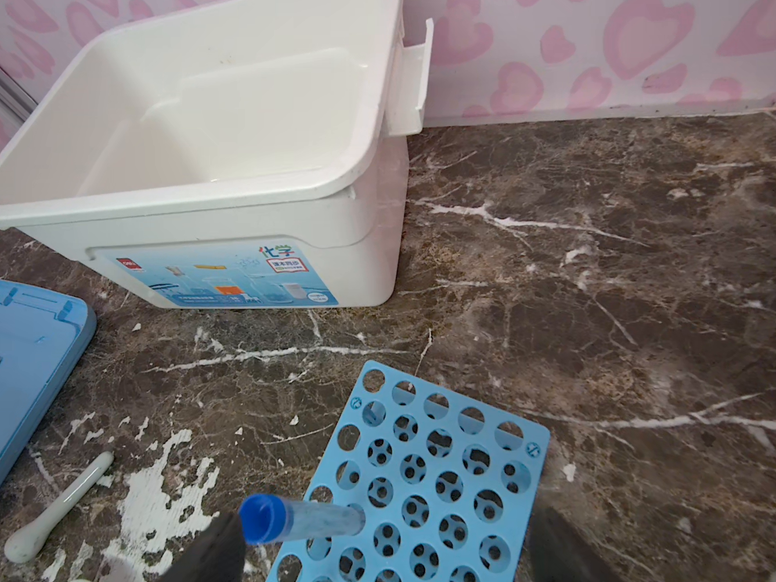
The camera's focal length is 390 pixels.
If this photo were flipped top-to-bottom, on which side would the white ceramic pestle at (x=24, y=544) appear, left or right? left
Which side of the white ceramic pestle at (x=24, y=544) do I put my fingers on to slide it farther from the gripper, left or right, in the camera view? right
